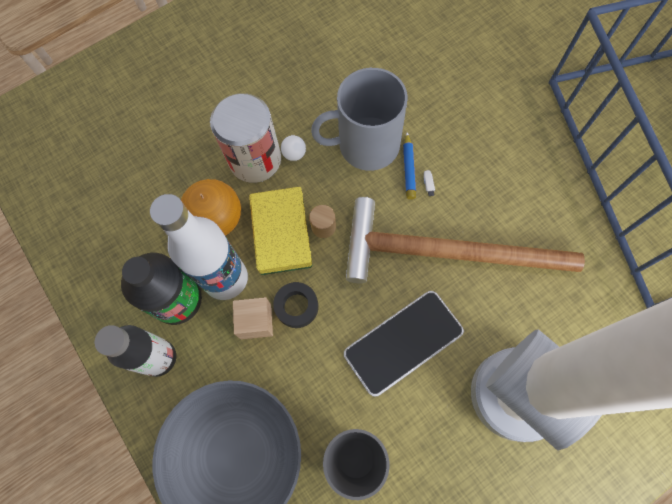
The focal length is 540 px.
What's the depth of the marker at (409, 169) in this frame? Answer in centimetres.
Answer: 73.1cm.
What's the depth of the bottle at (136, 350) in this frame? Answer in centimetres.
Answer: 56.6cm.
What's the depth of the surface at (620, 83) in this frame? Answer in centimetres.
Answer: 61.8cm.
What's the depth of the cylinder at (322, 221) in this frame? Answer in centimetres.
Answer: 68.6cm.
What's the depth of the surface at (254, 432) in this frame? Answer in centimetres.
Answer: 64.0cm.
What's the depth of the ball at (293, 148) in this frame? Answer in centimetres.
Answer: 72.6cm.
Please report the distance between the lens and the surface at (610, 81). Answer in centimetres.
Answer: 77.9cm.
